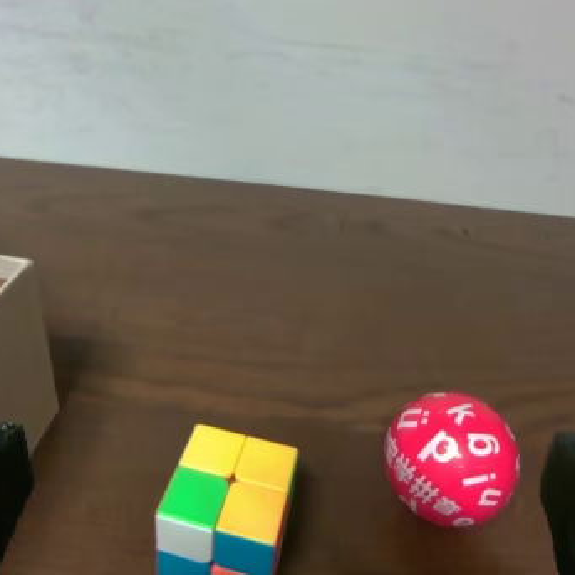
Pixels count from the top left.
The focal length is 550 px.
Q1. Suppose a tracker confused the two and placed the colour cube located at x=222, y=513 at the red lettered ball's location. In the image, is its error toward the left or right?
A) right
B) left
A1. A

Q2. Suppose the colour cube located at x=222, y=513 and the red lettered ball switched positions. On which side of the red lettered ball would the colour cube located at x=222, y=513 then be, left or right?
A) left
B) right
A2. B

